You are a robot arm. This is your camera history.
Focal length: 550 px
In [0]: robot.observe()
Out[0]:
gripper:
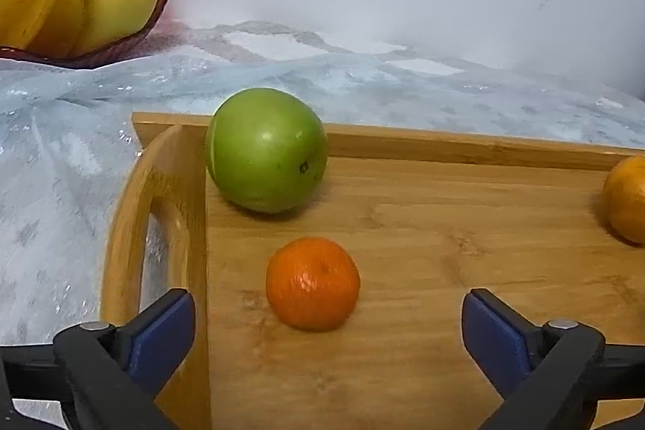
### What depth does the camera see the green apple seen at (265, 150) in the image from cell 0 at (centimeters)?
24.0 centimetres.

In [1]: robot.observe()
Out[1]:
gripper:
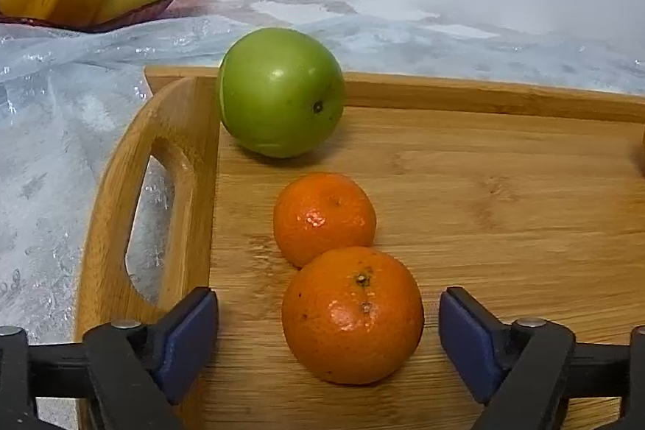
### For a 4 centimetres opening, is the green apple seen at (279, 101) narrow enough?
No.

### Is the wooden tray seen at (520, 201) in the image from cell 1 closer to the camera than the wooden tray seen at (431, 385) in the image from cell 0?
No.

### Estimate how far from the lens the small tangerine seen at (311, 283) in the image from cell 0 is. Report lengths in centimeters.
20.0 centimetres.

